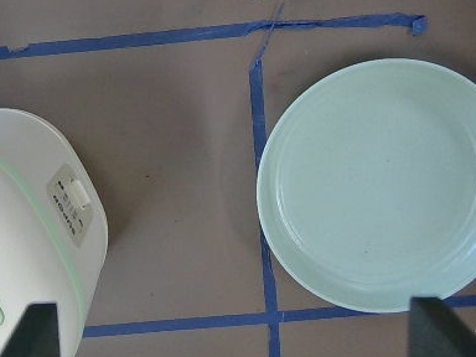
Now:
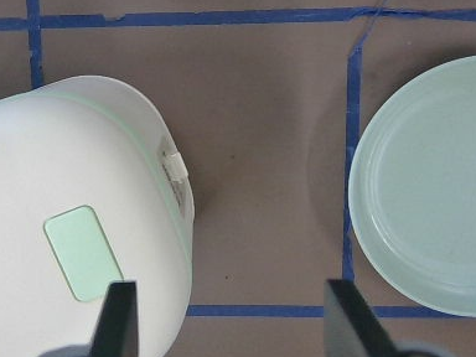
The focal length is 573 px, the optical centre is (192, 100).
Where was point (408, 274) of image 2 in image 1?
[324, 277]
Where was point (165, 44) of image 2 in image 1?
[70, 70]
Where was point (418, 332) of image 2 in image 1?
[342, 331]
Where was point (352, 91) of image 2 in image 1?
[256, 103]
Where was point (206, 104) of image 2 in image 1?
[116, 127]
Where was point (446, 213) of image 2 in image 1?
[357, 215]
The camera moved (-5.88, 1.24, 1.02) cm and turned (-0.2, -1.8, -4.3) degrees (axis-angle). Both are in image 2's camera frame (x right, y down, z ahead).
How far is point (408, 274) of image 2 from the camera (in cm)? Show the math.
Match in image 1: (324, 277)
Lens distortion: small
Without the rotation = (324, 277) rotated by (0.2, 1.8, 4.3) degrees = (329, 286)
Shift in x = 329 − 408 = -79 px
Pixels from centre = 329 − 192 = 137 px
Depth = (focal length × move right − pixels from centre × move ahead) / shift = (573 × (-5.88) − 137 × 1.02) / (-79) = (-3369.24 − 139.74) / (-79) = -3508.98 / (-79) = 44.4 cm
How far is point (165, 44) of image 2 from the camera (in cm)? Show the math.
Match in image 1: (70, 70)
Lens distortion: small
Without the rotation = (70, 70) rotated by (0.2, 1.8, 4.3) degrees = (91, 60)
Shift in x = 91 − 165 = -74 px
Pixels from centre = 91 − 192 = -101 px
Depth = (focal length × move right − pixels from centre × move ahead) / shift = (573 × (-5.88) − (-101) × 1.02) / (-74) = (-3369.24 − (-103.02)) / (-74) = -3266.22 / (-74) = 44.1 cm
